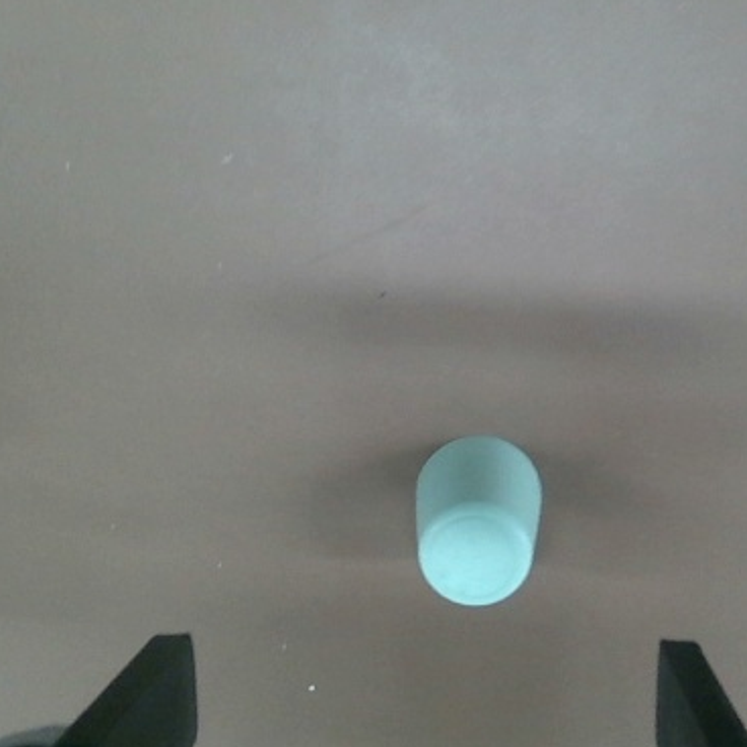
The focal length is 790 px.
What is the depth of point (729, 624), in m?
0.486
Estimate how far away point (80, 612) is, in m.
0.489
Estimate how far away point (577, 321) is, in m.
0.445
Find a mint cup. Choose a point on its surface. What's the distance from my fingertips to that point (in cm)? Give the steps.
Where the fingertips would meet: pixel (434, 658), depth ≈ 16.4 cm
Mint cup: pixel (478, 486), depth ≈ 40.0 cm
Ahead = object depth − fingertip depth = 40.0 − 16.4 = 23.6 cm
Right of the fingertips ≈ 0.7 cm
Down from the fingertips ≈ -0.2 cm
Straight-line distance = √(ahead² + right² + down²) = √(23.6² + 0.7² + (-0.2)²) = 23.6 cm
